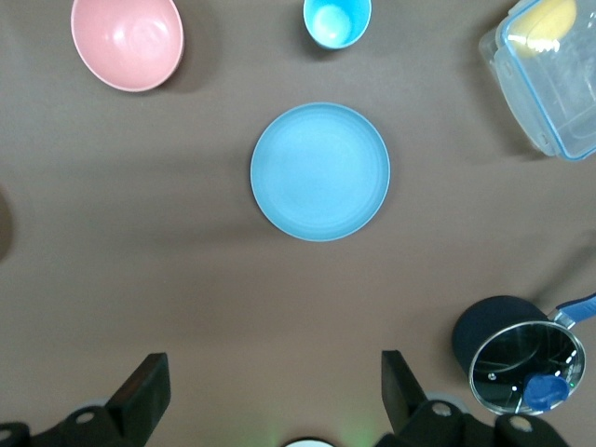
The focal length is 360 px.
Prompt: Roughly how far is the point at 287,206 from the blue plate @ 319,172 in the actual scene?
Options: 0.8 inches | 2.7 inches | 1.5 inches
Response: 2.7 inches

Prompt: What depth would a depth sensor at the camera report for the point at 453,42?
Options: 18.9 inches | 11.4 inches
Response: 18.9 inches

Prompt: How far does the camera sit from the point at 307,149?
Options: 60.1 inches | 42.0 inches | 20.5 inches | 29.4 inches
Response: 20.5 inches

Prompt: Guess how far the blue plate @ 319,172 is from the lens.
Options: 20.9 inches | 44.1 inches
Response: 20.9 inches

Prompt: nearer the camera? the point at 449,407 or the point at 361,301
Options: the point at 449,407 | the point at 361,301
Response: the point at 449,407

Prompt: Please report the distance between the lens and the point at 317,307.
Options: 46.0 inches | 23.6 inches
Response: 23.6 inches

